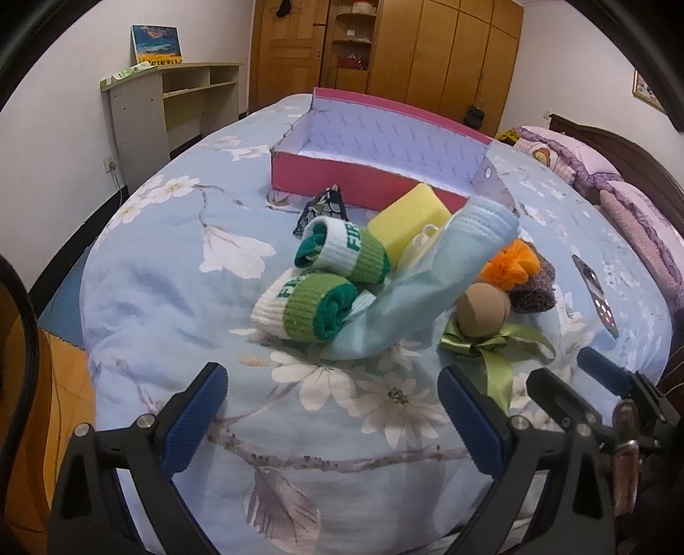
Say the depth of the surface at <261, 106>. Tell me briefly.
276.4 centimetres from the camera.
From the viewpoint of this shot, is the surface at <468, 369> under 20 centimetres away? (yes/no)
yes
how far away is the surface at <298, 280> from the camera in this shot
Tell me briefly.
15.7 centimetres.
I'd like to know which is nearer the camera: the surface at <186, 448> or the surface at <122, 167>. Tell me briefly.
Going with the surface at <186, 448>.
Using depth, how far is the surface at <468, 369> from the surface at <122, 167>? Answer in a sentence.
The distance is about 168.4 centimetres.
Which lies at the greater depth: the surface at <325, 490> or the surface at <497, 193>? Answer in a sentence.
That would be the surface at <497, 193>.
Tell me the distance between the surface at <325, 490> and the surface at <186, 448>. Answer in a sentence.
I get 7.2 centimetres.
